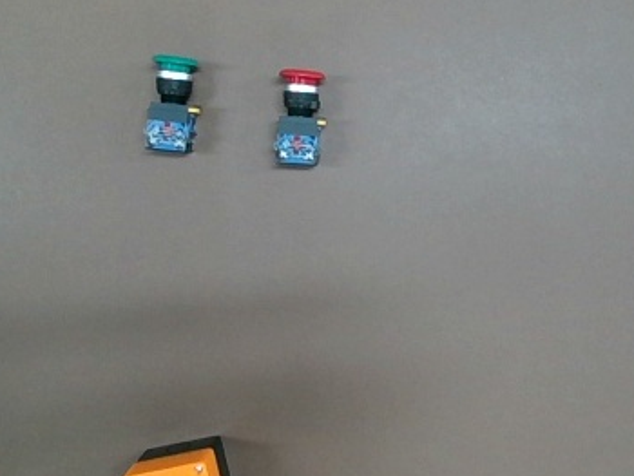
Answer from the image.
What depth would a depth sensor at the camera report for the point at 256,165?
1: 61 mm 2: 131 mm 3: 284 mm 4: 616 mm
4
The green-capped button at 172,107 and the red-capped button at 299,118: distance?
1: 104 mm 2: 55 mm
1
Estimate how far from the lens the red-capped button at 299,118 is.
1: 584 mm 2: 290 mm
1
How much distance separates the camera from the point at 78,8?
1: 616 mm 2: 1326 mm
1
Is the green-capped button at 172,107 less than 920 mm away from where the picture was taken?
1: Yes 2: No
1
